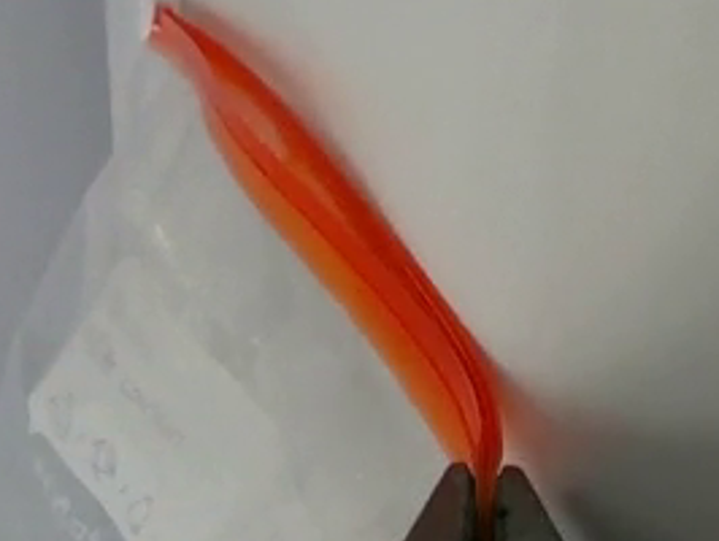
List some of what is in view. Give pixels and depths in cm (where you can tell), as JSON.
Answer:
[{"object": "bag", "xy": [139, 417]}, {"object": "zipper", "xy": [336, 225], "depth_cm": 21.9}]

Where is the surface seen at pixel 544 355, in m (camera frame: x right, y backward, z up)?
(0.025, -0.140, -0.011)

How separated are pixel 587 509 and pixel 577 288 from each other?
29 millimetres

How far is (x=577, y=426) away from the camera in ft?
0.437

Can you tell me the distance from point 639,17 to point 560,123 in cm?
2.1

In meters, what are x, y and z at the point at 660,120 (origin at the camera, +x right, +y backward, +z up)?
(0.030, -0.107, 0.015)

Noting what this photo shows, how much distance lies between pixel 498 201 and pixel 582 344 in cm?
2.7

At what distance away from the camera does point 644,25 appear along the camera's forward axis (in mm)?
108

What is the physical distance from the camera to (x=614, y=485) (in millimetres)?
125

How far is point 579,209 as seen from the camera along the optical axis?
12.5 cm

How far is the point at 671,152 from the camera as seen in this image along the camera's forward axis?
10.5cm

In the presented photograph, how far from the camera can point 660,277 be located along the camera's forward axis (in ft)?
0.358

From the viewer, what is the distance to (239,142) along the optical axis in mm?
266

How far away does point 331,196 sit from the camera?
22.4 cm
